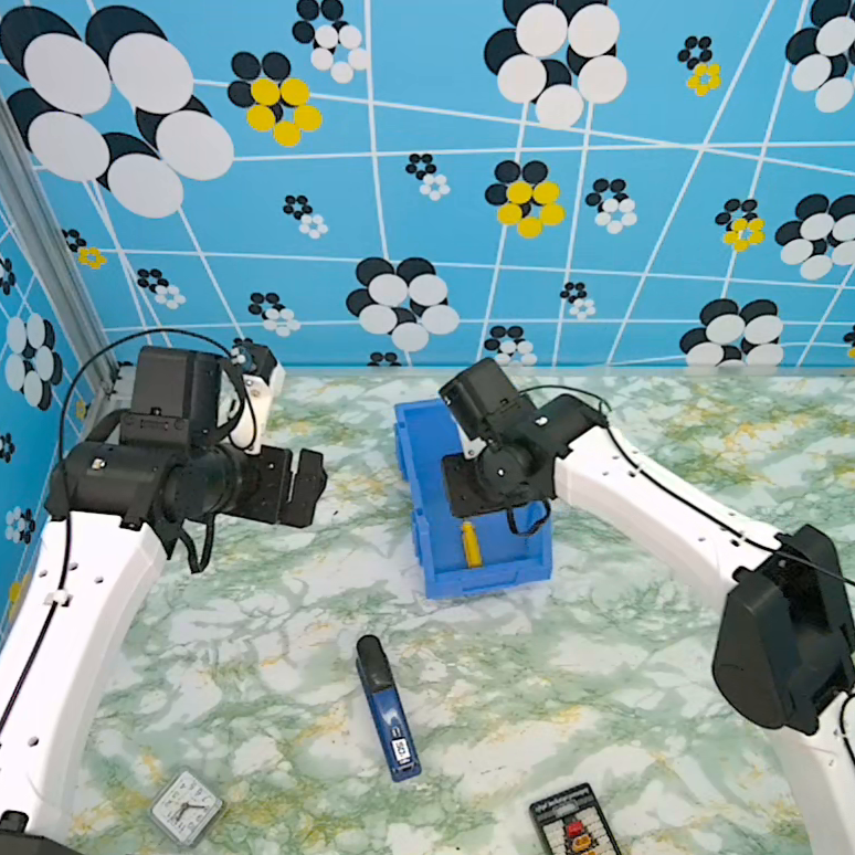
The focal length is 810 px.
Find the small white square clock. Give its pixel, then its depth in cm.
(186, 808), 81.5 cm
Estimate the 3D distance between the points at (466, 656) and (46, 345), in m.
0.711
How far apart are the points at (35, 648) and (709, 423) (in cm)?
94.8
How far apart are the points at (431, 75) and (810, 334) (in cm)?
68.0
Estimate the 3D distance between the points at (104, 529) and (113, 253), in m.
0.731
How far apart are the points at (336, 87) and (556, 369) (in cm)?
53.9
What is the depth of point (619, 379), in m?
1.222
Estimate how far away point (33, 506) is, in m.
1.091
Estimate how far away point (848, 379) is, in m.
1.228
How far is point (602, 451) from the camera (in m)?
0.659
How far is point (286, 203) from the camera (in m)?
1.053
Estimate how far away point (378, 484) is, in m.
1.092
